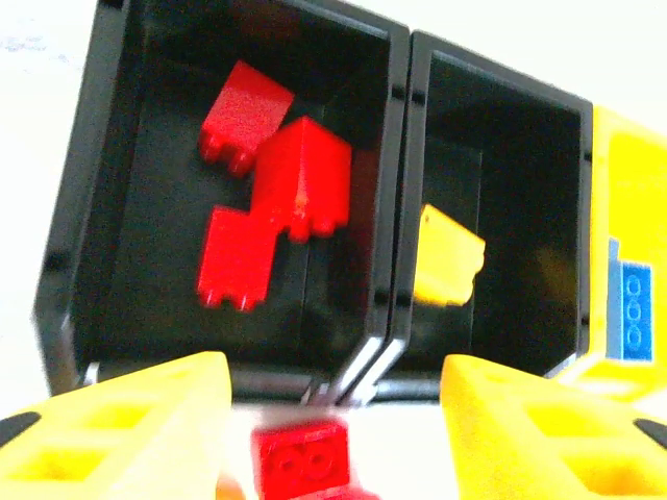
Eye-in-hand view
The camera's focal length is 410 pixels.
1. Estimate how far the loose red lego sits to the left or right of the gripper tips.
Probably 0.7 inches to the left.
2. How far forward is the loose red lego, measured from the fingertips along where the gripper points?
2.3 inches from the fingertips.
